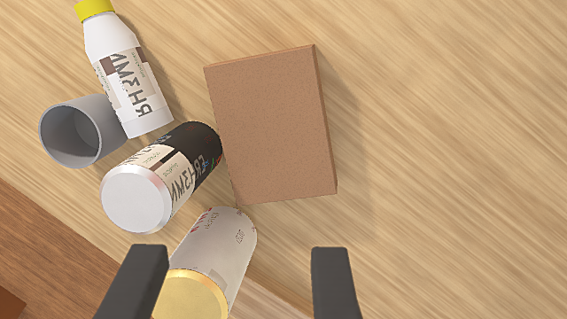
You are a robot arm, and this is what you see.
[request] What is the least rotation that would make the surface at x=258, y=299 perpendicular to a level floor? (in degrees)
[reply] ~90°
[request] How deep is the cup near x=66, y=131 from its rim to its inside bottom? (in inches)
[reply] ~1.9 inches
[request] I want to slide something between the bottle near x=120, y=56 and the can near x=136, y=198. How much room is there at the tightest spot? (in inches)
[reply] ~0.3 inches
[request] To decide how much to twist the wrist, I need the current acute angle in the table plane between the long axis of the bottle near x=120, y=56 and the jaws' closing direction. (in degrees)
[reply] ~68°
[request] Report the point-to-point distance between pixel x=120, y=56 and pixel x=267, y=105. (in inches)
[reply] ~5.1 inches
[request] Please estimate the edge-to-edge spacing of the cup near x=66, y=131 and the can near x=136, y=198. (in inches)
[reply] ~1.7 inches
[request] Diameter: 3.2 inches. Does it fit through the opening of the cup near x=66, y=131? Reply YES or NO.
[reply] NO
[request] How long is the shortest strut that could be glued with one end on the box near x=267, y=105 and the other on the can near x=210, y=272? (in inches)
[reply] ~0.7 inches
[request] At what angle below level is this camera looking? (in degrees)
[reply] ~70°
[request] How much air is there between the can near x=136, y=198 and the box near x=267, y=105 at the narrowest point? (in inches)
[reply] ~0.4 inches
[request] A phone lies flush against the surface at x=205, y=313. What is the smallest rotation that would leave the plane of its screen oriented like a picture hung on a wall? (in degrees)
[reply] ~90°
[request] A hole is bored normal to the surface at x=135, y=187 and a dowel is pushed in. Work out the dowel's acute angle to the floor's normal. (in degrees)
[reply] ~0°
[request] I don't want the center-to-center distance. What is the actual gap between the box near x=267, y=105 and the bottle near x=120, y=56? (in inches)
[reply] ~1.7 inches
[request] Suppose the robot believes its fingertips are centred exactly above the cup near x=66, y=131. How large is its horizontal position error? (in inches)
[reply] ~8.6 inches
